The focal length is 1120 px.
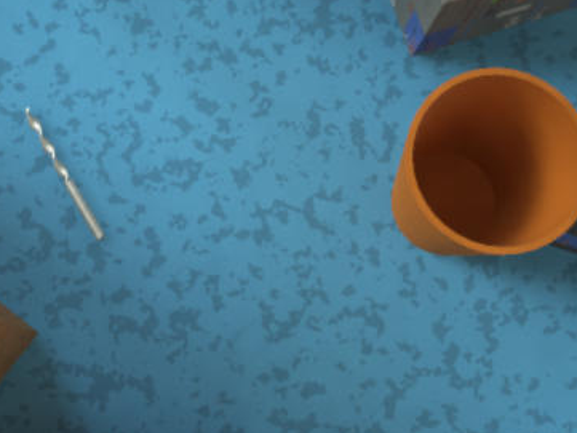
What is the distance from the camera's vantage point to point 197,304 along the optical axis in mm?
563

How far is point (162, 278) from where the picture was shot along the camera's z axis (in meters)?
0.564

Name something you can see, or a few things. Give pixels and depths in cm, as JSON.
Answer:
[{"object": "cup", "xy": [493, 166], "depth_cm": 56.6}]

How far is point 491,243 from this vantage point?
20.83 inches

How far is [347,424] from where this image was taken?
0.560 metres

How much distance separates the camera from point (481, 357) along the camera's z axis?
1.868ft
